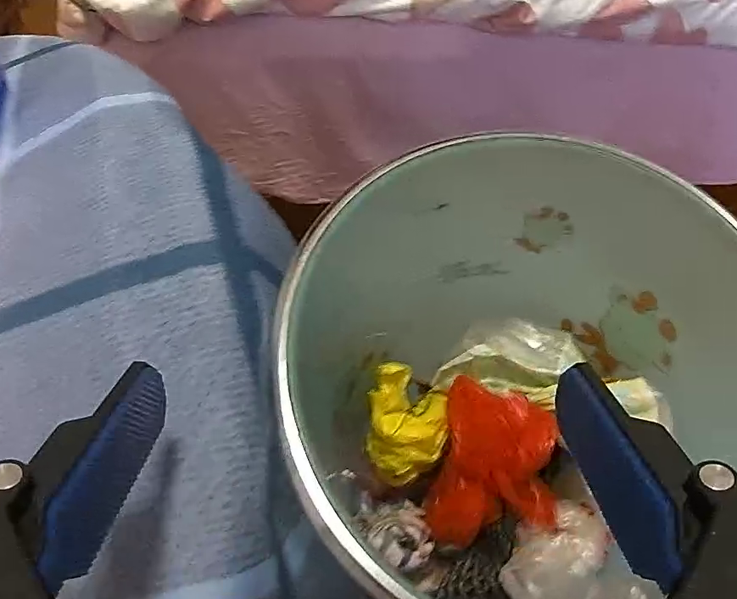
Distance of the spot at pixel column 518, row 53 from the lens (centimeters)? It's roughly 62.8 centimeters from the lens.
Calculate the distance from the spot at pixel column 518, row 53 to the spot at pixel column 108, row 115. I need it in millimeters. approx 584 millimeters
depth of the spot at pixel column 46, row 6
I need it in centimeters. Looks like 176.3 centimeters.
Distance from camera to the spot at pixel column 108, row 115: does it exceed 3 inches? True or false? true
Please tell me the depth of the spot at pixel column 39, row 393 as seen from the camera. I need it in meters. Estimated at 0.137 meters.
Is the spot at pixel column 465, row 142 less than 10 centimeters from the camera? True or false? false
